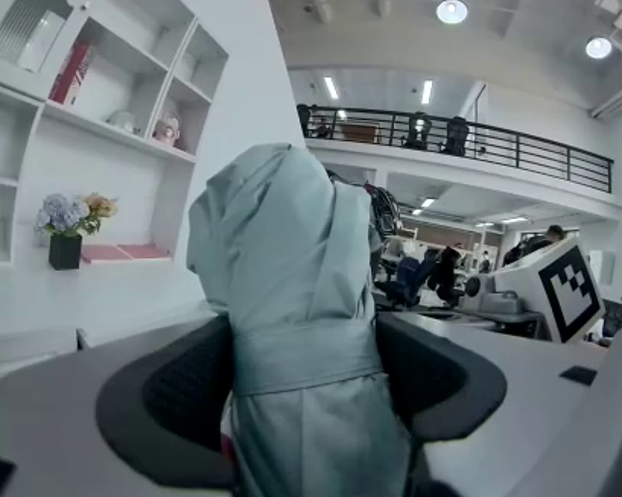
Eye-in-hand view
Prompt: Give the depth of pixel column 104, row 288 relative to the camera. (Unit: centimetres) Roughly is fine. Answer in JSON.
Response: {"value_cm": 56}

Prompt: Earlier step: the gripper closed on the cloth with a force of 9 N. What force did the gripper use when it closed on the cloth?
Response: The gripper closed on the cloth with a force of 9 N.

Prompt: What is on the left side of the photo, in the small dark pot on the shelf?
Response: Blue and orange flowers

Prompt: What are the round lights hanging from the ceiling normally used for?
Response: They are used to light up the room.

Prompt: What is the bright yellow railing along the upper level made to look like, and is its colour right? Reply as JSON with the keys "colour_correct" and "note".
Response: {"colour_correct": false, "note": "The railing along the upper level is black, not bright yellow."}

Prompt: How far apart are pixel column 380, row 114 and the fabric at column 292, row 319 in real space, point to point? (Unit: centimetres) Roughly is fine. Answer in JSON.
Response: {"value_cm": 539}

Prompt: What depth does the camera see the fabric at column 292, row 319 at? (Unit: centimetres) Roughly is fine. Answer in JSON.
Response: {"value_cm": 10}

